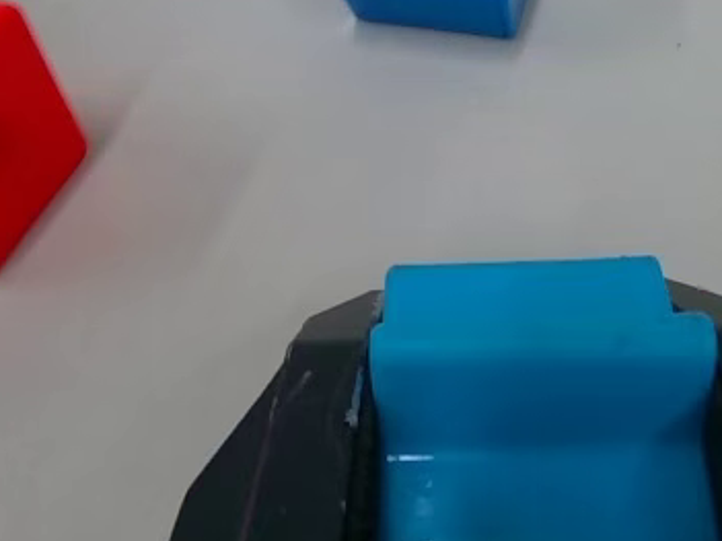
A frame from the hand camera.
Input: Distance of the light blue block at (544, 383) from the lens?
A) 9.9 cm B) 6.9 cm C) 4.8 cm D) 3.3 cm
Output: B
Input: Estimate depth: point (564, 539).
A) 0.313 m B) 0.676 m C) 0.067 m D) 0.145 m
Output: C
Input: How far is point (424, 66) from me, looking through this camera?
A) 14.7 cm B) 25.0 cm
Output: A
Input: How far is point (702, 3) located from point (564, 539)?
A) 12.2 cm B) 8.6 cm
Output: A
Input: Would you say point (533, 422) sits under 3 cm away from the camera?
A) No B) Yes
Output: A
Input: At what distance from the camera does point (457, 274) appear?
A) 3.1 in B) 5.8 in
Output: A
